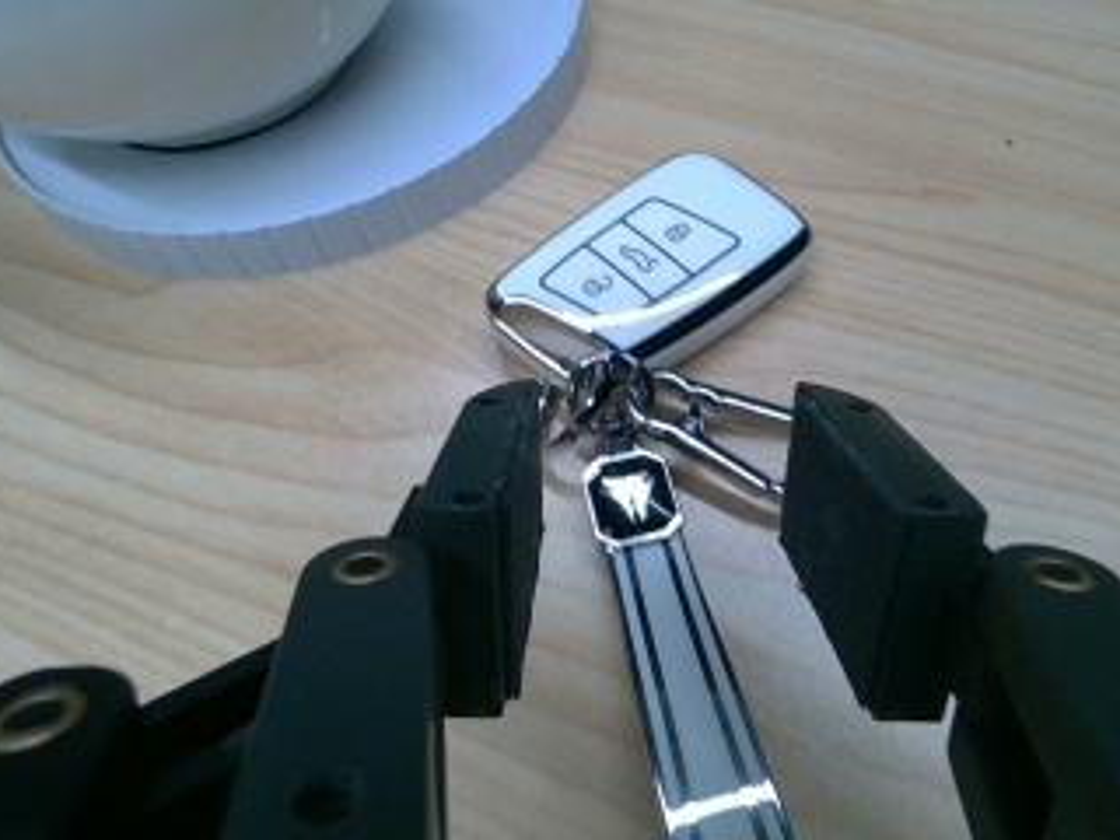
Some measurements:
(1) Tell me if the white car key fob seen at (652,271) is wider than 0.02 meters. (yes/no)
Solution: yes
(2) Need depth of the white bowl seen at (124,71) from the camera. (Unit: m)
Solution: 0.146 meters
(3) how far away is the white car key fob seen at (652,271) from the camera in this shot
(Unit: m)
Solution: 0.157 meters
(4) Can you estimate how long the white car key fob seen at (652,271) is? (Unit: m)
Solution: 0.064 meters
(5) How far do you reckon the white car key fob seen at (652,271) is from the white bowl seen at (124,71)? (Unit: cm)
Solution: 10.9 centimeters
